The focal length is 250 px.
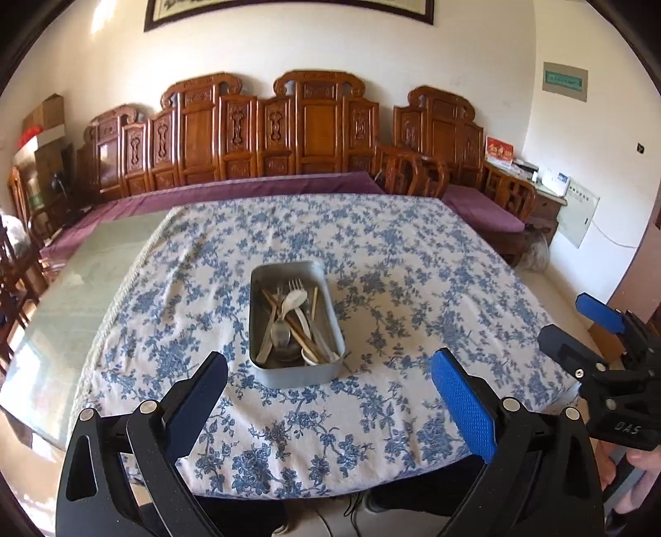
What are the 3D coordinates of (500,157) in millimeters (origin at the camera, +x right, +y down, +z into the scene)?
(1269, -920, 1413)

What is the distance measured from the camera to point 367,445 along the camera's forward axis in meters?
0.263

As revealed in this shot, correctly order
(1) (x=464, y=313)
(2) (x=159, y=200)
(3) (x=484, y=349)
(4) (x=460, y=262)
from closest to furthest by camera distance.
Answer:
(3) (x=484, y=349) < (1) (x=464, y=313) < (4) (x=460, y=262) < (2) (x=159, y=200)

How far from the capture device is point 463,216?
3.409ft

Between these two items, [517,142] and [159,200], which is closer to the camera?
[159,200]

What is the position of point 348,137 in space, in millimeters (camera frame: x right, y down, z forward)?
(106, -831, 1301)

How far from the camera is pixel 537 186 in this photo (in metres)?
1.206

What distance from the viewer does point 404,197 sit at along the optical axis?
878 millimetres

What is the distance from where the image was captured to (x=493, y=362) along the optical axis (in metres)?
0.355

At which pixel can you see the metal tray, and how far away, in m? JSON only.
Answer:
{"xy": [265, 372], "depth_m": 0.284}

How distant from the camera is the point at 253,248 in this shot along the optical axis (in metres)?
0.568

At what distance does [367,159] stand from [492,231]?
2.673ft

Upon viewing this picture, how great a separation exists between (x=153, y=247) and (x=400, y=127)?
145.1cm

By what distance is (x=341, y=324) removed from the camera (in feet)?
1.359

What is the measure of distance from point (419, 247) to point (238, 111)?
125.9cm

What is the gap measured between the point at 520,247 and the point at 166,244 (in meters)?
1.651

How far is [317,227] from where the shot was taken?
65.2 cm

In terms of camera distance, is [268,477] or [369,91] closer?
[268,477]
